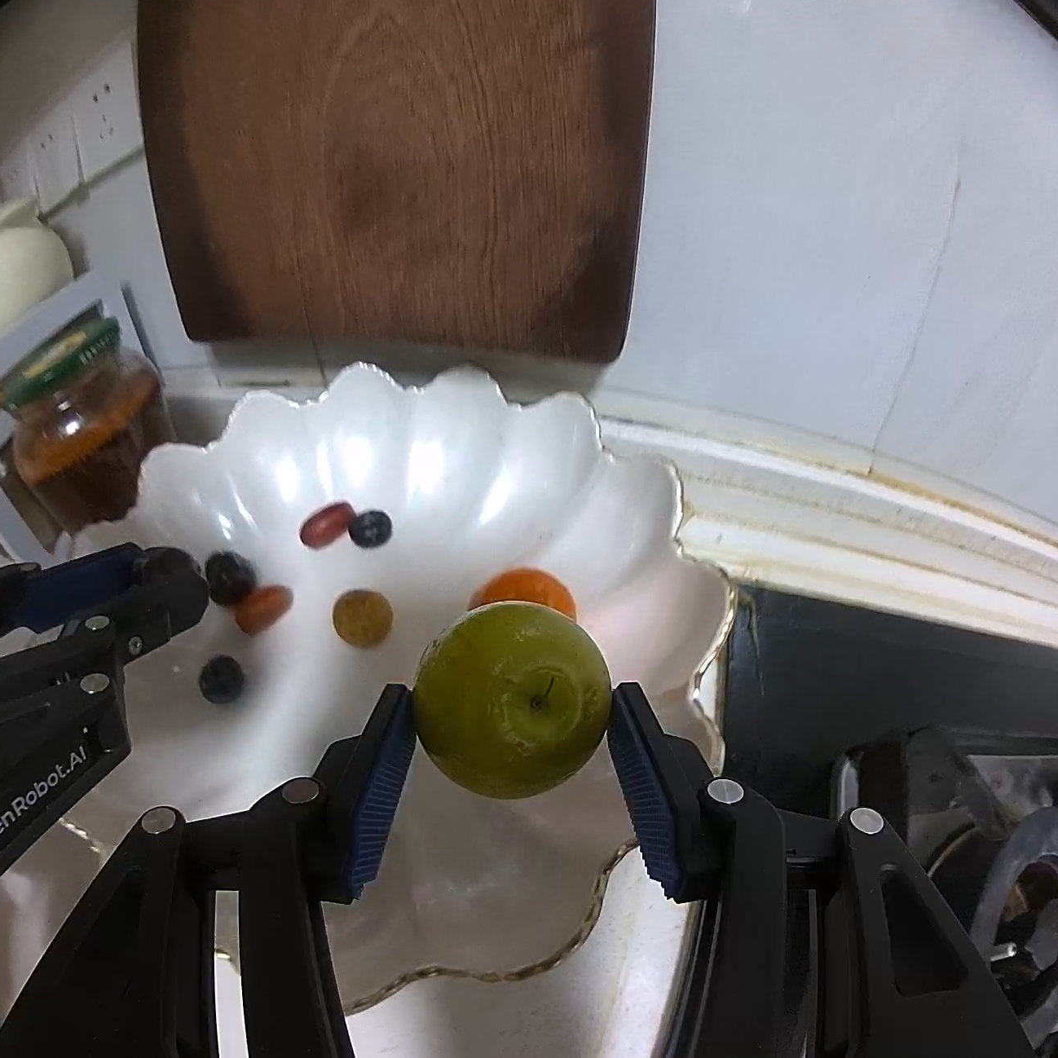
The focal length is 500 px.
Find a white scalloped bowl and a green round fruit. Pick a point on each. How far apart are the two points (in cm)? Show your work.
White scalloped bowl: at (487, 486), depth ≈ 26.3 cm
Green round fruit: at (510, 691), depth ≈ 10.2 cm
Difference in the image plane ≈ 6.7 cm
Depth difference = 26.3 − 10.2 = 16.1 cm
Total distance = √(difference in the image plane² + depth difference²) = √(6.7² + 16.1²) = 17.4 cm
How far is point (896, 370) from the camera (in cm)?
18.8
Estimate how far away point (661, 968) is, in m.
0.131
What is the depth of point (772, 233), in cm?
16.6
